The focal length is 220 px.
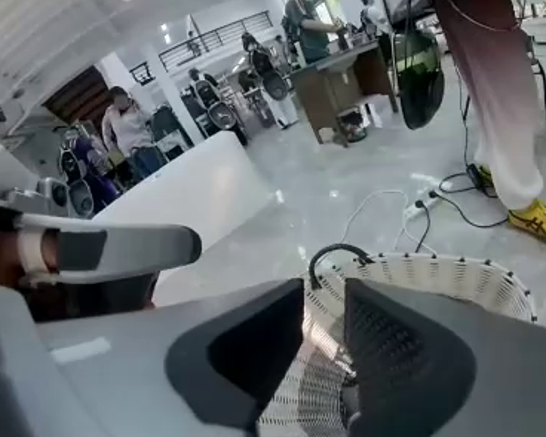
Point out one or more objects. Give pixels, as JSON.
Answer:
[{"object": "white woven basket", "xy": [448, 278]}]

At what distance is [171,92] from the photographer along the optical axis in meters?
3.739

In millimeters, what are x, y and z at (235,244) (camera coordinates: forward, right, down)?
(1580, -257, 177)

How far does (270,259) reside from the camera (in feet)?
4.126

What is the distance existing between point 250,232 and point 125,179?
10.469ft

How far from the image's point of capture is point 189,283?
152.6 centimetres

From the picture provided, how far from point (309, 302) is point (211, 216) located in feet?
4.365

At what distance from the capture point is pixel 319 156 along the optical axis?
193.7 centimetres

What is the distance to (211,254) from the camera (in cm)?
164.4

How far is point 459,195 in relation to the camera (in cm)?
79.3

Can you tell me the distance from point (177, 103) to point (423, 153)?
421.7cm

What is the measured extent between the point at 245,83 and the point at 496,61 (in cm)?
460.2

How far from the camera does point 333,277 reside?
1.409 ft

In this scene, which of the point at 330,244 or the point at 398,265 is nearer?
the point at 398,265

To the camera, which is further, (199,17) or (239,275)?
(199,17)

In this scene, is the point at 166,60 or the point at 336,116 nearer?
the point at 336,116

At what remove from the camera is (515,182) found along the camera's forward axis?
1.444 feet

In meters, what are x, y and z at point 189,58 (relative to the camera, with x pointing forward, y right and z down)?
(4.028, -1.939, -3.219)
